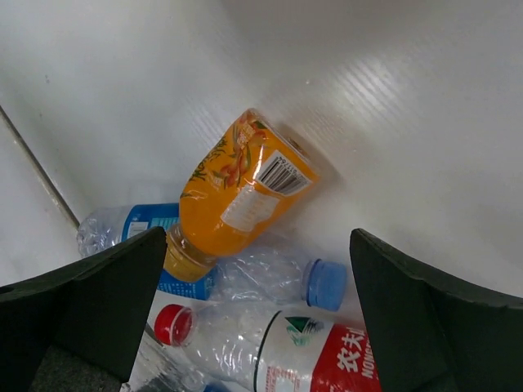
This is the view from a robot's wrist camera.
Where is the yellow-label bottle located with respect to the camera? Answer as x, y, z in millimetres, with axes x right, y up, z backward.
(-7, 12, -178)
